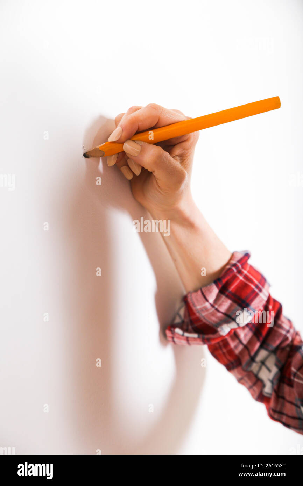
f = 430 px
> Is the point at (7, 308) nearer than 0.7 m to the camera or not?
yes
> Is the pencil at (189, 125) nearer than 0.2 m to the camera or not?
no
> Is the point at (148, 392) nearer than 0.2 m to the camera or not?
no
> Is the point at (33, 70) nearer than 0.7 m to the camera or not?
yes
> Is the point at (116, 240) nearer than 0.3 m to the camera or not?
no
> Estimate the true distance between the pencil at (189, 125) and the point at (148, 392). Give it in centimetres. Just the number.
26.5
